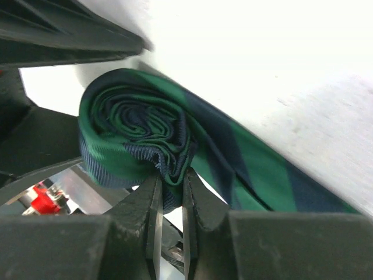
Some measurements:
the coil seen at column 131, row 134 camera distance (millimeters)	130
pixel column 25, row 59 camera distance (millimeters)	99
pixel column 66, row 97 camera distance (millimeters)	253
